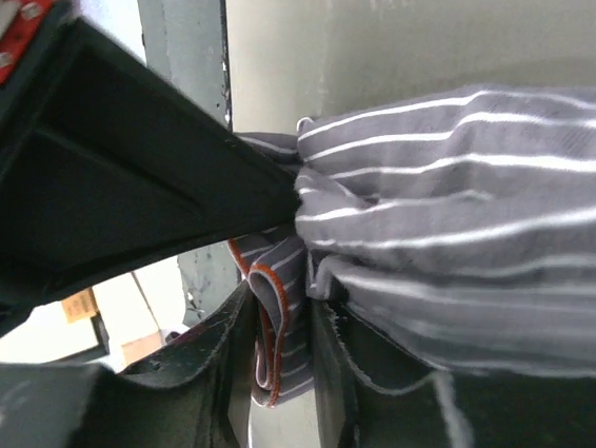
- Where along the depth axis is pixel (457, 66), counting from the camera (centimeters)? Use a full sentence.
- Pixel (457, 66) lies at roughly 8.5 cm from the camera.
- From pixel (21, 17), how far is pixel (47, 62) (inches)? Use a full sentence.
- Measured point to point, pixel (21, 17) and pixel (47, 62) are 0.4 in apart.
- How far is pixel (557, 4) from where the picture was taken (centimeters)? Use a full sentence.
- Pixel (557, 4) appears at a camera distance of 6.7 cm.
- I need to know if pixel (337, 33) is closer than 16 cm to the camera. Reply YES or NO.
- YES
